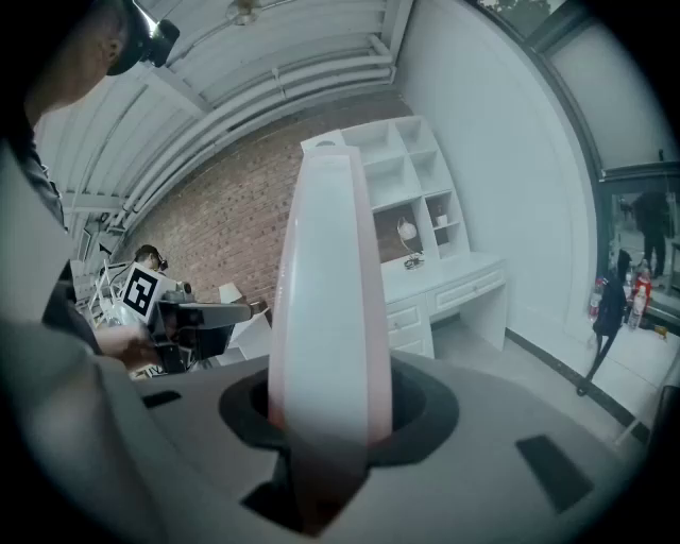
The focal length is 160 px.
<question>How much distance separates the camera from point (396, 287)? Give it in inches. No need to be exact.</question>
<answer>Approximately 37 in.</answer>
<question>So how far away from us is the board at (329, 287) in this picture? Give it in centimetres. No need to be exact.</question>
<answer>Approximately 7 cm.</answer>
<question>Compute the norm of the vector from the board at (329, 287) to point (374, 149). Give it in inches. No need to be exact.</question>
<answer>Approximately 60 in.</answer>
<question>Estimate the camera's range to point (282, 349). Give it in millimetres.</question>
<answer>Approximately 62 mm.</answer>
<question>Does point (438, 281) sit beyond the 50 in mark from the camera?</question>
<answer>Nope.</answer>
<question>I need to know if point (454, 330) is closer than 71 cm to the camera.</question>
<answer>Nope.</answer>
